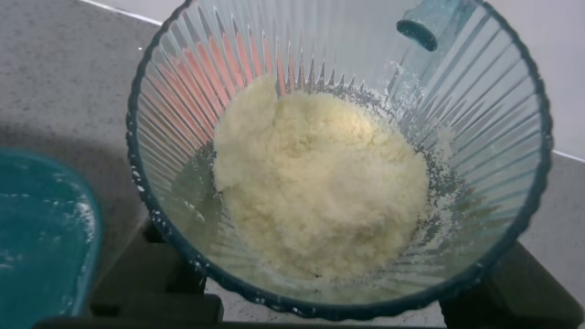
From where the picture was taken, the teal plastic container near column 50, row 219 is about 27.3 cm away.
